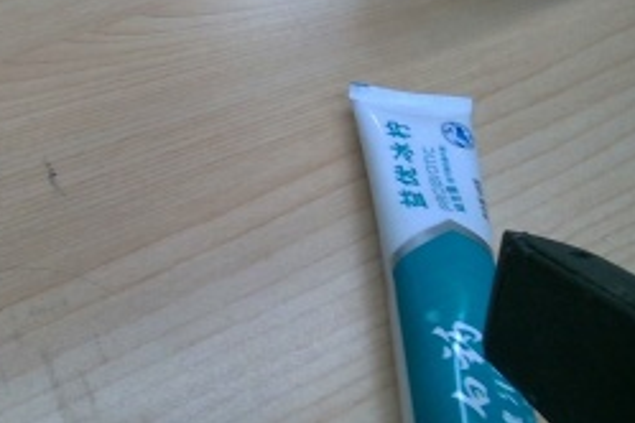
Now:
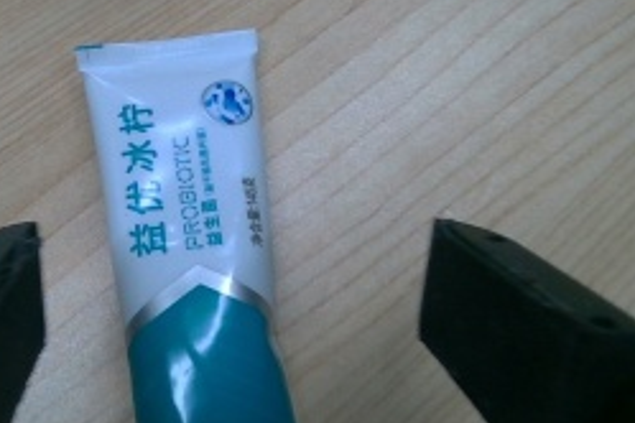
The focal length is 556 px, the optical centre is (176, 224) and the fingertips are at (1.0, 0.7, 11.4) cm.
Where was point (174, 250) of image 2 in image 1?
[432, 208]
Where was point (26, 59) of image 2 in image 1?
[298, 89]
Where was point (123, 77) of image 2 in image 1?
[384, 106]
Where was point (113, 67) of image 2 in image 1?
[376, 99]
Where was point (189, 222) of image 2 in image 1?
[440, 196]
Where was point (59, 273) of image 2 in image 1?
[317, 226]
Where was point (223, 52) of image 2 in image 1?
[450, 107]
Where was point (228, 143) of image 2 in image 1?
[461, 157]
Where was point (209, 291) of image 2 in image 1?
[459, 235]
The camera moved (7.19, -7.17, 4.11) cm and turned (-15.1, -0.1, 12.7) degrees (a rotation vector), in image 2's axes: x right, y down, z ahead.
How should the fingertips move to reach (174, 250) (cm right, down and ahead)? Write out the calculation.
In image 1: (432, 208)
Lens distortion: small
With the camera's turn undone = (432, 208) rotated by (15.1, 0.1, -12.7) degrees = (421, -3)
Parallax in y = -3 − 250 = -253 px
Pixels from centre = -3 − 224 = -227 px
Depth = (focal length × move down − pixels from centre × move ahead) ÷ parallax = (556 × (-7.17) − (-227) × 4.11) ÷ (-253) = (-3986.52 − (-932.97)) ÷ (-253) = -3053.55 ÷ (-253) = 12.1 cm
Right of the camera = (x − centre x) × depth ÷ focal length = (174 − 176) × 12.1 ÷ 556 = 0.0 cm
Down from the camera = (y − centre y) × depth ÷ focal length = (250 − 224) × 12.1 ÷ 556 = 0.6 cm
Offset = (right, down, depth) − fingertips = (0.0, 0.6, 12.1) − (1.0, 0.7, 11.4) = (-1.0, -0.1, 0.7) cm
Between the fingers? maybe
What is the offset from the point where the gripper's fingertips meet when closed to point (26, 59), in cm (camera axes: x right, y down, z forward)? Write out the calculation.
In image 1: (298, 89)
Lens distortion: small
With the camera's turn undone = (298, 89) rotated by (15.1, 0.1, -12.7) degrees = (259, -108)
Parallax in x = 259 − 26 = 233 px
Pixels from centre = 259 − 176 = 83 px
Depth = (focal length × move right − pixels from centre × move ahead) ÷ parallax = (556 × 7.19 − 83 × 4.11) ÷ 233 = (3997.64 − 341.13) ÷ 233 = 3656.51 ÷ 233 = 15.7 cm
Right of the camera = (x − centre x) × depth ÷ focal length = (26 − 176) × 15.7 ÷ 556 = -4.2 cm
Down from the camera = (y − centre y) × depth ÷ focal length = (59 − 224) × 15.7 ÷ 556 = -4.7 cm
Offset = (right, down, depth) − fingertips = (-4.2, -4.7, 15.7) − (1.0, 0.7, 11.4) = (-5.2, -5.4, 4.3) cm
Between the fingers? no
